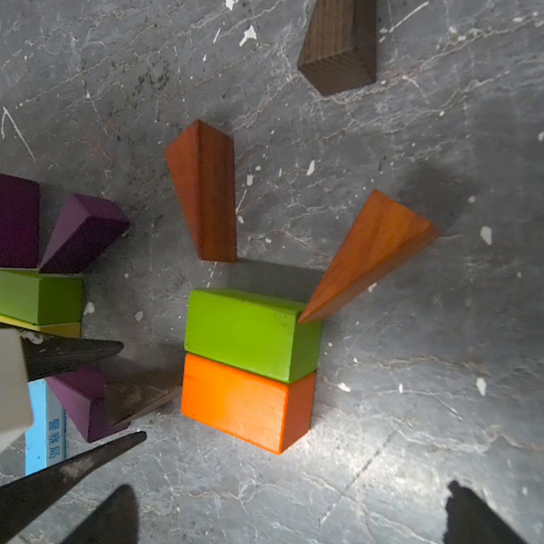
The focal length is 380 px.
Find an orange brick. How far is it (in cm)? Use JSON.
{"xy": [240, 400], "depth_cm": 17.4}
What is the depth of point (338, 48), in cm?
15.1
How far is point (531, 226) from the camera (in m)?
0.146
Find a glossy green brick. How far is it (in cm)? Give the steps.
Pixel: (246, 332)
Endpoints: (187, 322), (320, 347)
Span in the image = √((320 - 187)² + (347 - 322)²) = 135 px
Real span ≈ 6.6 cm
Distance = focal length × real span / span in the image = 380 × 6.6 / 135 = 18.6 cm
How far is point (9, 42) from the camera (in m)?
0.321
